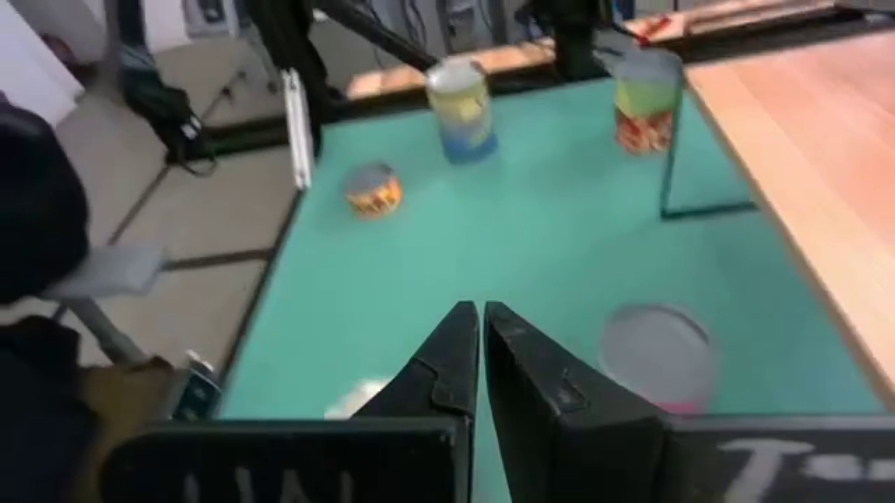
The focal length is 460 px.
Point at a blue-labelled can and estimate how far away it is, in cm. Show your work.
Pixel: (455, 77)
Edges: (451, 60), (471, 160)
Size in pixels = sqrt((471 - 451)**2 + (160 - 60)**2) = 102 px
Real size ~ 11.7 cm
Depth = focal length * real size / size in pixels = 460 * 11.7 / 102 = 52.8 cm
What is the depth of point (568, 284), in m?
0.39
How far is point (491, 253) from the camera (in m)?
0.44
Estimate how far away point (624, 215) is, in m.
0.43
